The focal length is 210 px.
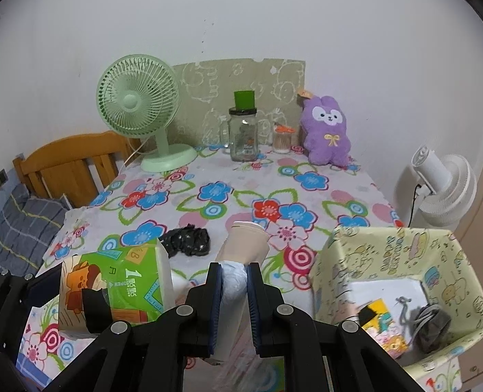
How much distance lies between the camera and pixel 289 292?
24.0 cm

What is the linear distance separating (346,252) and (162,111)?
0.452 m

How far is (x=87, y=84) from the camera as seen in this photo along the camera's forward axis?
21.72 inches

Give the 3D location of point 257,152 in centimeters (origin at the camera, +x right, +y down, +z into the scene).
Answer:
(4.4, -11.8, 55.8)

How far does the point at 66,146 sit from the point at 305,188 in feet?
3.018

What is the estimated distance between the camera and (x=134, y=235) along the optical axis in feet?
1.100

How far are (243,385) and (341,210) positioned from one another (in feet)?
1.111

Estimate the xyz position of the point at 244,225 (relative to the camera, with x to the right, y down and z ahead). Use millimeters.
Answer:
(2, 20, 144)

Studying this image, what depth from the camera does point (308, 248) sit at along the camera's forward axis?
0.987ft

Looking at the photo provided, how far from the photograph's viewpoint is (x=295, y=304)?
224mm

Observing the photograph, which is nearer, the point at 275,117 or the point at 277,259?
the point at 277,259

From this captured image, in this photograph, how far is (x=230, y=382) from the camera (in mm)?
137

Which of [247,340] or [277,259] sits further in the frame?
[277,259]

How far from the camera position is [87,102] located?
58.9 cm

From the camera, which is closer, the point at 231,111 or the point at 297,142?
the point at 231,111

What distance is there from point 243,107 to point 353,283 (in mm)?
445

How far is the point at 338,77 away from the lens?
0.531m
